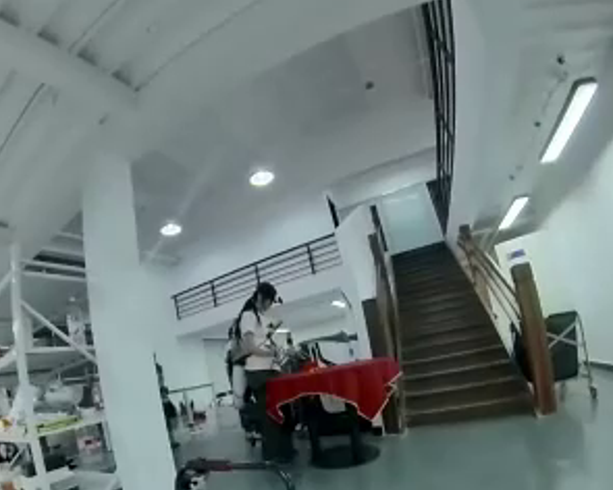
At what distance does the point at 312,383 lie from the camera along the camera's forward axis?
6.303ft

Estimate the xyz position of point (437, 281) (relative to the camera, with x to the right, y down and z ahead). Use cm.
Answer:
(223.1, 52.9, 530.7)

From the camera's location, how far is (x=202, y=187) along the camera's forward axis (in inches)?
287.96

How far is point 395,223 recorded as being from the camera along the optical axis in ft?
27.880

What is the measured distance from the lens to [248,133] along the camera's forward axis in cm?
640.8

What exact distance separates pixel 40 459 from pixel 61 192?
6.257ft

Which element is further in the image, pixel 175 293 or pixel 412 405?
pixel 175 293

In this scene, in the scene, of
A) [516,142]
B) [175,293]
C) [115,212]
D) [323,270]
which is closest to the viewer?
[115,212]

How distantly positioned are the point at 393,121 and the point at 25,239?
673.1 centimetres

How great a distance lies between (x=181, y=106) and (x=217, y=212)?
256.26 inches

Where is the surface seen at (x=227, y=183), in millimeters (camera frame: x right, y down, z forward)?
(-1785, -1470, 7420)

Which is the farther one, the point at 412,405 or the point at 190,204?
the point at 190,204

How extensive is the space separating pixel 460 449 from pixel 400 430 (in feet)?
2.515

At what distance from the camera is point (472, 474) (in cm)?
139.8

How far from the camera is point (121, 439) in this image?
124.5 cm

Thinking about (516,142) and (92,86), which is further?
(516,142)

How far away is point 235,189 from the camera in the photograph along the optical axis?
7.676 m

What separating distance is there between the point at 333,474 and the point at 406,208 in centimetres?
772.1

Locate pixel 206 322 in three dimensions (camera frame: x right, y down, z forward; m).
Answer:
(-2.698, 2.022, 8.043)

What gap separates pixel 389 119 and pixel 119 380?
699.9cm

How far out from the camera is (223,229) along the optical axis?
344.97 inches

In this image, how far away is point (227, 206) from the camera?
26.301ft

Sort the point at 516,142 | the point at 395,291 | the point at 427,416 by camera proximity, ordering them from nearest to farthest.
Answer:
the point at 427,416
the point at 516,142
the point at 395,291
